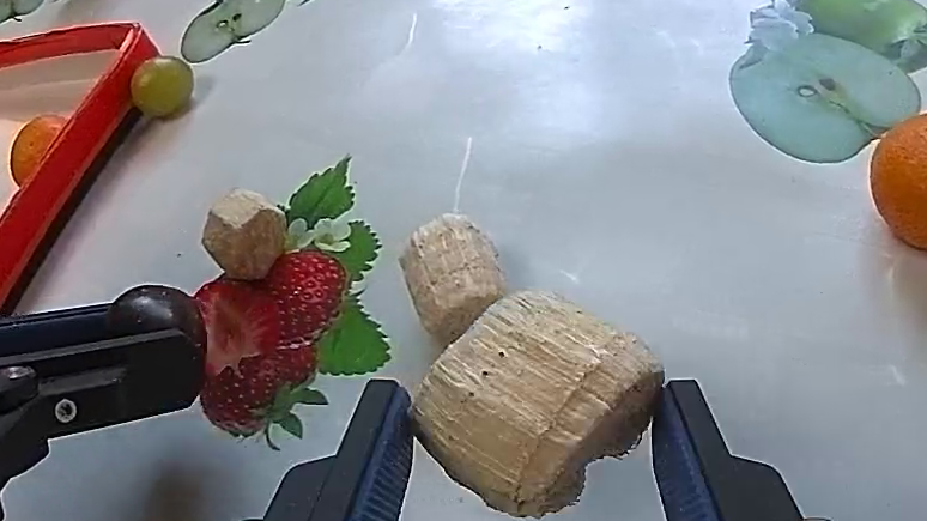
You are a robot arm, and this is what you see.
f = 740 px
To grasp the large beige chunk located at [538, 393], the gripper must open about 34 mm.
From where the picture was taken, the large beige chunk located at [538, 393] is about 106 mm away.
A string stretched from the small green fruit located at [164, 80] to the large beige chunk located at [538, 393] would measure 244 mm.
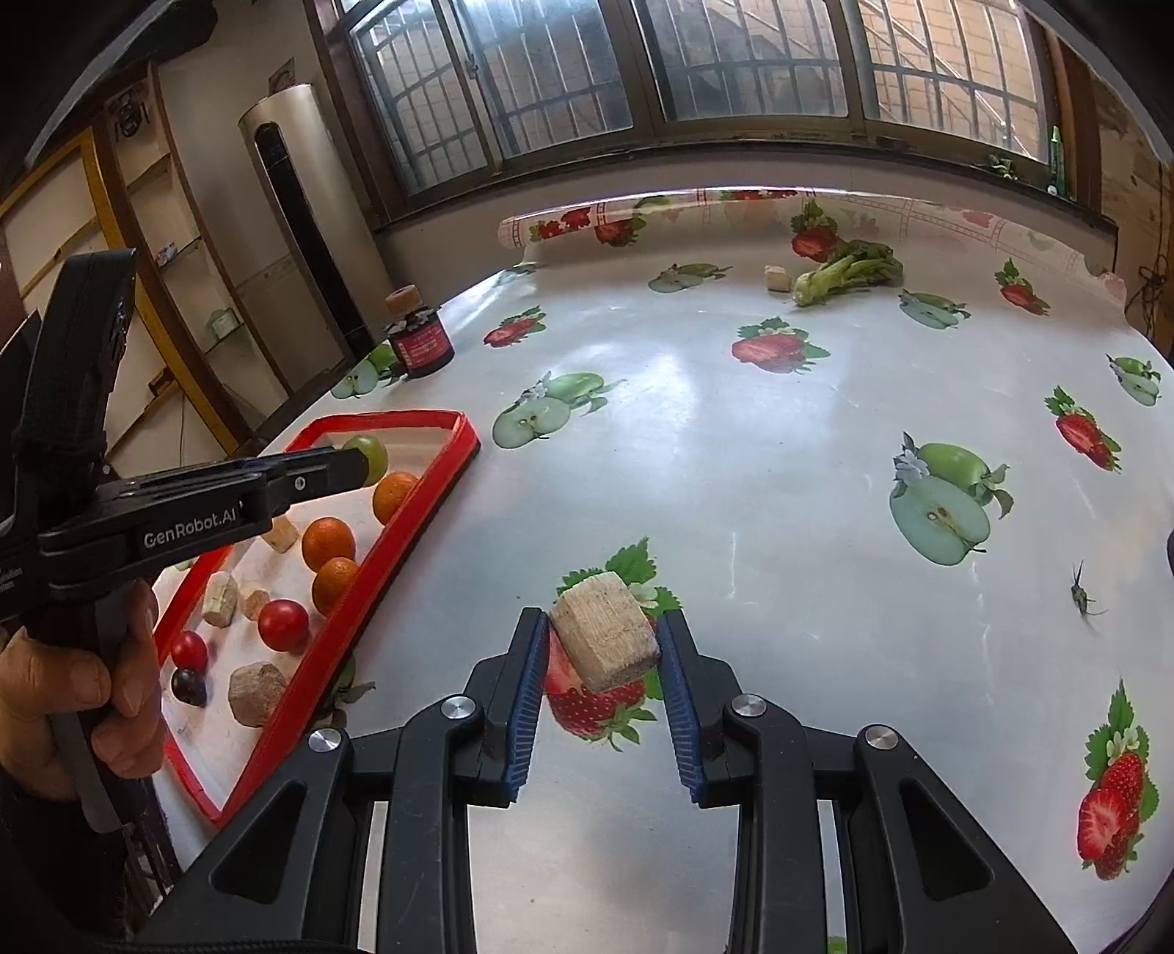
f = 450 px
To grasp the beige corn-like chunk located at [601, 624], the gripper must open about 22 mm.
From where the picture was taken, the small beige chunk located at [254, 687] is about 169 mm away.
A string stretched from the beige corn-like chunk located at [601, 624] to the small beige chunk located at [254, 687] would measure 198 mm.
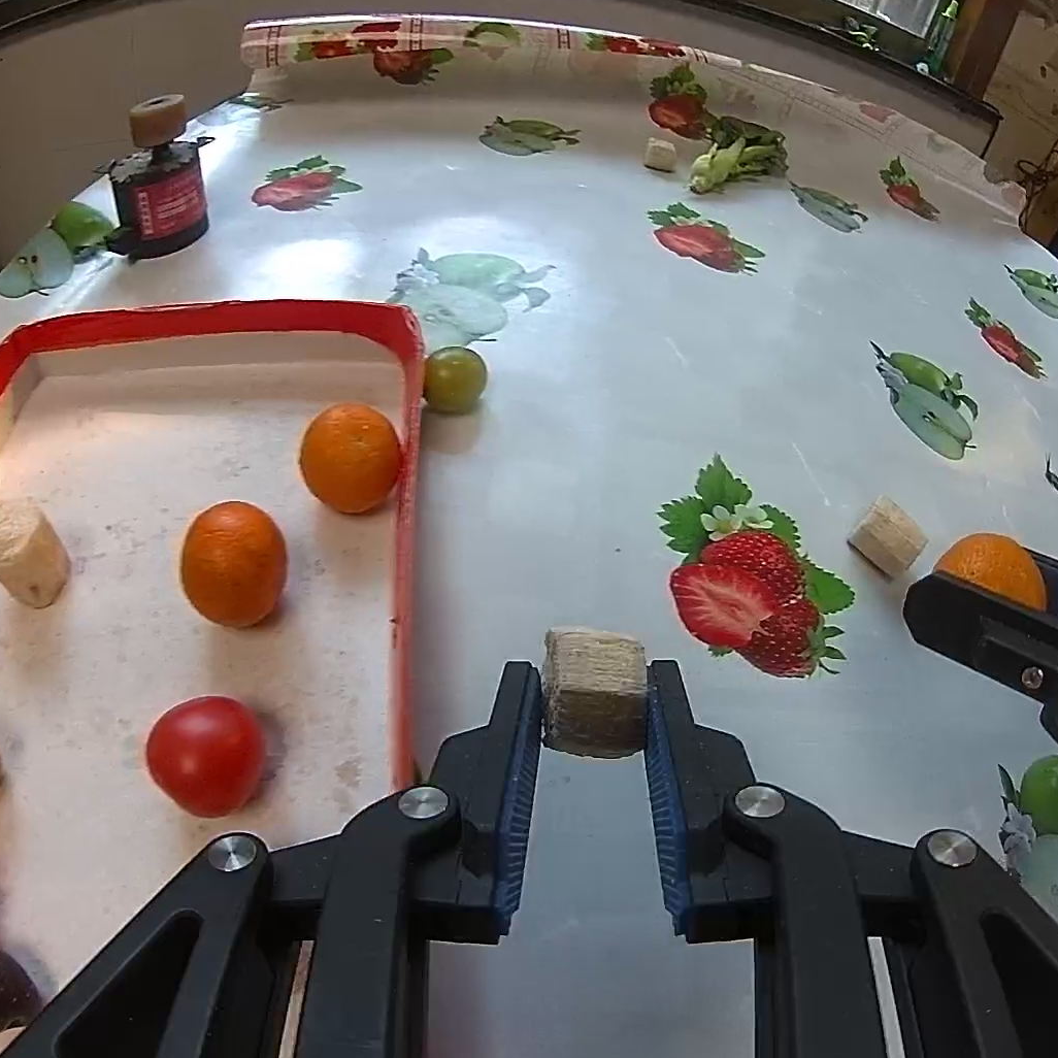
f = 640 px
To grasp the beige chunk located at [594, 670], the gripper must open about 18 mm.
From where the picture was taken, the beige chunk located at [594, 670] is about 112 mm away.
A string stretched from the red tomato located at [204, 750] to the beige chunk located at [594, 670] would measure 101 mm.
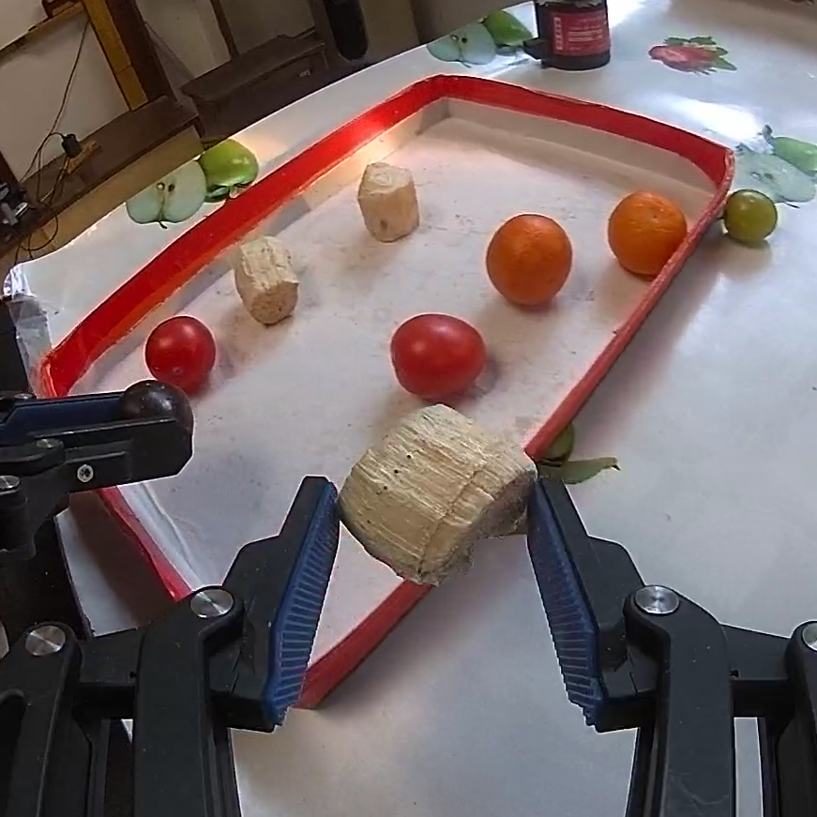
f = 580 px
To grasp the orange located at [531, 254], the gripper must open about 34 mm.
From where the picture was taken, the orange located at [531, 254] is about 218 mm away.
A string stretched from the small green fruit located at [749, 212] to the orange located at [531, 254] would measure 114 mm.
